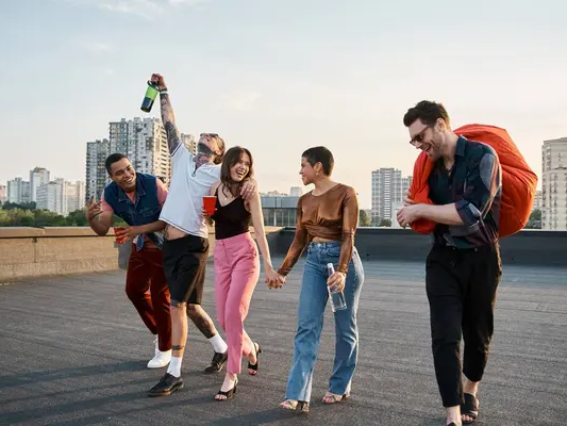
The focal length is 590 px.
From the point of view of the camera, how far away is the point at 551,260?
16.8m

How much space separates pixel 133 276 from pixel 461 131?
3072mm

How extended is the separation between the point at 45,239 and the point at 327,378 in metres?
8.72

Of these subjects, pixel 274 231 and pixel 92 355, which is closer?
pixel 92 355

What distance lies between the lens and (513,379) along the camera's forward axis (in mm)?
4662

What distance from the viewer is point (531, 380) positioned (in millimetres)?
4625

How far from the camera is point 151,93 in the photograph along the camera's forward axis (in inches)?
200

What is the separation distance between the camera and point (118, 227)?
4700 millimetres

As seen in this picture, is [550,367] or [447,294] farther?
[550,367]

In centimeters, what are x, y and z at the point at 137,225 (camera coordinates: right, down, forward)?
(-123, 10, 497)

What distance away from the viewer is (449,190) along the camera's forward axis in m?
3.42

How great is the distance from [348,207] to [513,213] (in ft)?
3.46

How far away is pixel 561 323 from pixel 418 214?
196 inches

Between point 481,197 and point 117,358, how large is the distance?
3.65 metres

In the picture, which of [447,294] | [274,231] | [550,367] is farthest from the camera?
[274,231]

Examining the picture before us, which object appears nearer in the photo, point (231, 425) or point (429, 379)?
point (231, 425)

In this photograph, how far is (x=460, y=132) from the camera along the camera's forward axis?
3540mm

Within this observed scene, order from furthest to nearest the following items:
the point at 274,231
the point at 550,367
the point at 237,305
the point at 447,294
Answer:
1. the point at 274,231
2. the point at 550,367
3. the point at 237,305
4. the point at 447,294

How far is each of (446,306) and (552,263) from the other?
48.9ft

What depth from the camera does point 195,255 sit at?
4.62 meters

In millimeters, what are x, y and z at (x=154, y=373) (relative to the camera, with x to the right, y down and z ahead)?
(-1064, 1324, 4861)

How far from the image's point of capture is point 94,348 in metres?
5.74

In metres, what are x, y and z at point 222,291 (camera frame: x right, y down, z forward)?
(-0.46, 0.59, 4.43)
